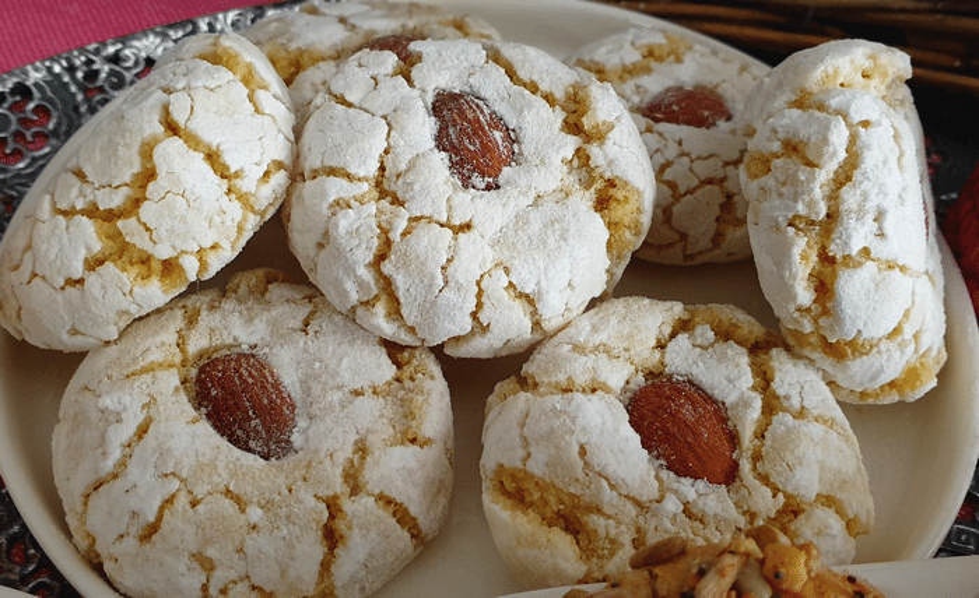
In this image, is the whole almond located at (246, 404) narrower than 1 inch?
Yes
What's the distance from my viewpoint to the whole almond located at (246, 404)?
9 inches
